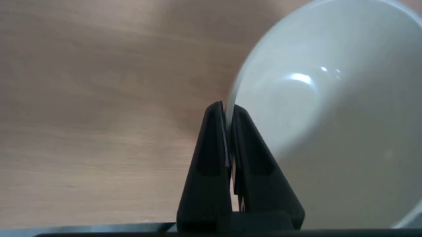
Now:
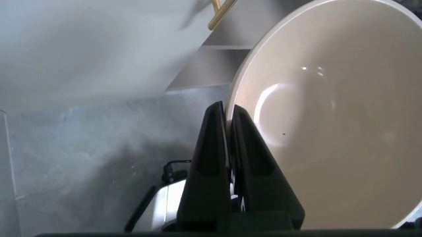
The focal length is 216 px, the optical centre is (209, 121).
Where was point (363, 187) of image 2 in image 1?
out of view
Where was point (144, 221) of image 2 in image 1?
out of view
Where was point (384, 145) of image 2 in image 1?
out of view
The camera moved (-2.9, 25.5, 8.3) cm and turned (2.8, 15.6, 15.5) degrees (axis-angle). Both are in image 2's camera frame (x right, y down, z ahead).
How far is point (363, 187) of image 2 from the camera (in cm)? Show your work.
Match in image 1: out of view, so can't triangulate
Estimated depth ≈ 14.9 cm
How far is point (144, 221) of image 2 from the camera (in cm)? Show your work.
Match in image 1: out of view, so can't triangulate
Estimated depth ≈ 52.7 cm
